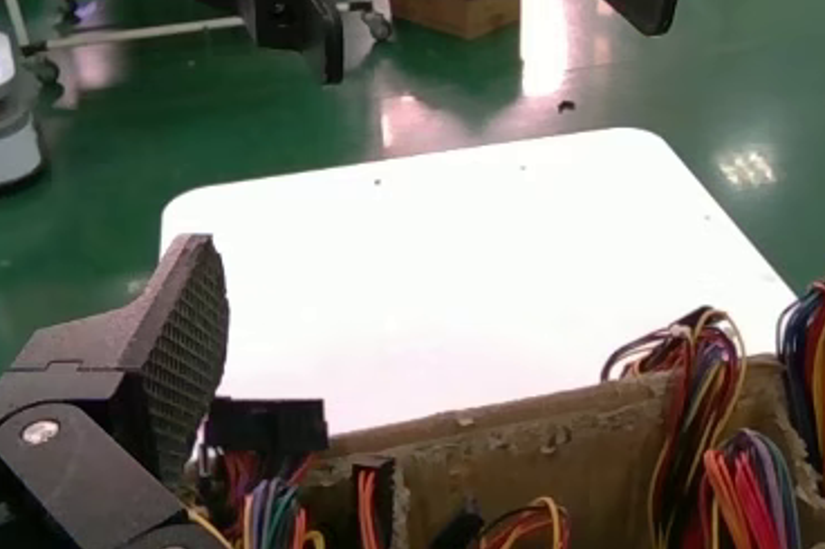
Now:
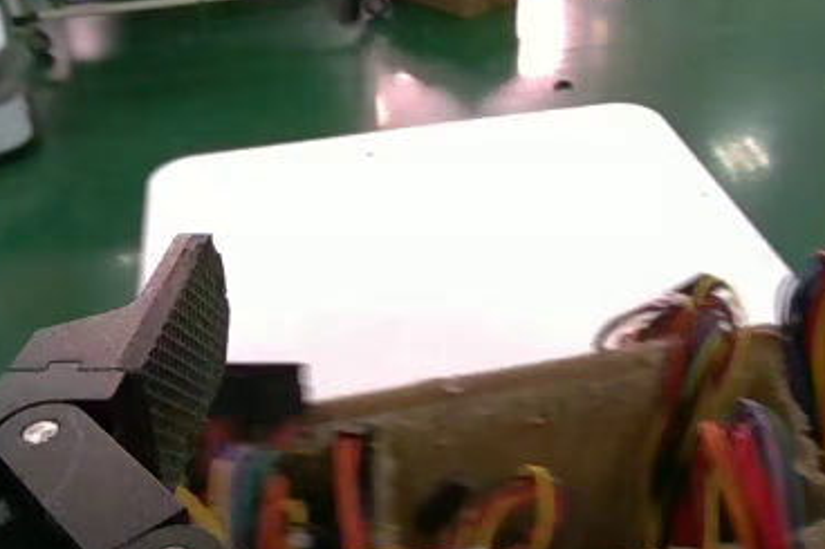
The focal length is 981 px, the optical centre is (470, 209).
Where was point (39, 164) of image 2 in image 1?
[48, 192]
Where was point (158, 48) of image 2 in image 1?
[163, 75]
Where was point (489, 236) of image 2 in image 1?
[496, 262]
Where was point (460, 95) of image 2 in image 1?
[465, 118]
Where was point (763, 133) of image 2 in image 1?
[767, 148]
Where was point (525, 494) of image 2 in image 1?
[535, 523]
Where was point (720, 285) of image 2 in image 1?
[721, 317]
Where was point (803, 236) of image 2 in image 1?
[804, 252]
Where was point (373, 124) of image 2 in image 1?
[378, 149]
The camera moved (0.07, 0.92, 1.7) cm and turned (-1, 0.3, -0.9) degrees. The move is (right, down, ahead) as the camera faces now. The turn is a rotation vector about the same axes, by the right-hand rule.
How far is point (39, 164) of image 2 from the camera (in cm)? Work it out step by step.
In image 1: (48, 192)
Lens distortion: small
Without the rotation = (48, 192) rotated by (1, -0.3, 0.9) degrees = (42, 168)
Disparity in y = 168 - 164 = 4 px, too small to triangulate
Depth ≈ 238.3 cm
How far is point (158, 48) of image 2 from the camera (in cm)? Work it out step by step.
In image 1: (163, 75)
Lens distortion: small
Without the rotation = (163, 75) rotated by (1, -0.3, 0.9) degrees = (159, 52)
Disparity in y = 52 - 48 = 4 px, too small to triangulate
Depth ≈ 294.2 cm
